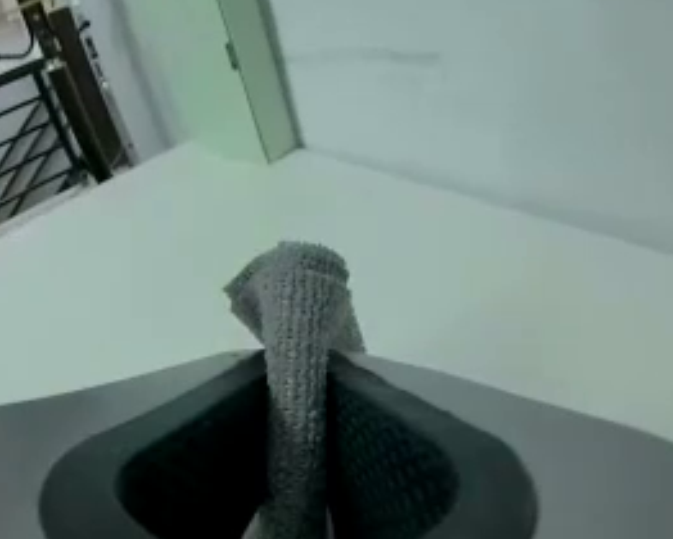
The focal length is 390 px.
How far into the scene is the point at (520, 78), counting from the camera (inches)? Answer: 10.9 in
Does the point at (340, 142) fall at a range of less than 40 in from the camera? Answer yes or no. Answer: Yes
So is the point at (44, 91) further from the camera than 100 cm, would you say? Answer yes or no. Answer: Yes
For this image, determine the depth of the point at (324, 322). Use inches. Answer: 4.2 in
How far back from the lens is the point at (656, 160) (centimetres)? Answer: 24.1 cm
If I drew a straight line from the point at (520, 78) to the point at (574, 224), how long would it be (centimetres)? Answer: 13.6 cm
